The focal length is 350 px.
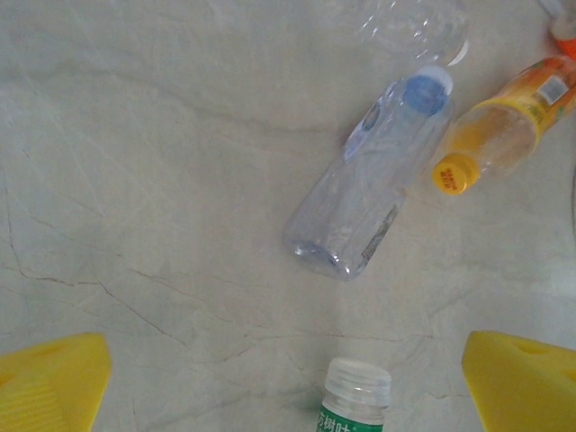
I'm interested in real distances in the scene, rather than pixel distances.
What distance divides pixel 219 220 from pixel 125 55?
0.110 m

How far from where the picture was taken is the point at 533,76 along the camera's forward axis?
321mm

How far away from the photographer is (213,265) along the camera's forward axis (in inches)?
8.56

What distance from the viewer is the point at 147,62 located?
20.7 cm

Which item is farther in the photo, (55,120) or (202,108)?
(202,108)

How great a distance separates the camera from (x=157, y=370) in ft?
0.650

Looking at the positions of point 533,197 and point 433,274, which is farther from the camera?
point 533,197

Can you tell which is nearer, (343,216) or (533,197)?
(343,216)

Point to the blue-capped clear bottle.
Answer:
(364, 193)

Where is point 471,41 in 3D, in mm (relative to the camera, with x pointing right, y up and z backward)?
(191, 178, -356)

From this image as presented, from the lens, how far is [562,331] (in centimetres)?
39.9

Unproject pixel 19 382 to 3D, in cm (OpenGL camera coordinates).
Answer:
(-4.9, -3.1, -6.5)

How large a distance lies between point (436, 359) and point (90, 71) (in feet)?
1.086

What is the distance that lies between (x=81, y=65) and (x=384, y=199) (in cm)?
18.9

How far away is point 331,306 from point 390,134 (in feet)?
0.420

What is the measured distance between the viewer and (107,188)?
0.193 m

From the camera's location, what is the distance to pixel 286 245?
0.242 m

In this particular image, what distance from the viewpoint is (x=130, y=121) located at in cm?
20.1
